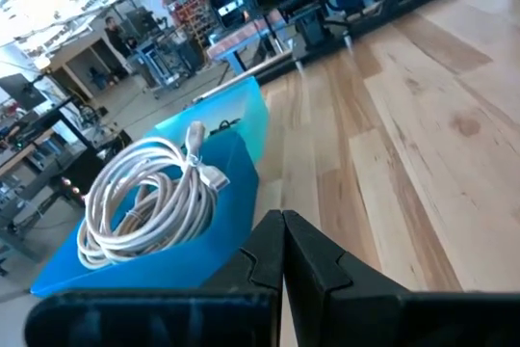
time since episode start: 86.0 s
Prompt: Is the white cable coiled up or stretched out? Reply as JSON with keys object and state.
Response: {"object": "white cable", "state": "coiled up"}

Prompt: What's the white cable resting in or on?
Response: The white cable is resting in a blue bin.

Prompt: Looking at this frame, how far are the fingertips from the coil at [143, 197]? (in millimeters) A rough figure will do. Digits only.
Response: 351

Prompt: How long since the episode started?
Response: 86.0 s

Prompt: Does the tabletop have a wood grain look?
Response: Yes, it does.

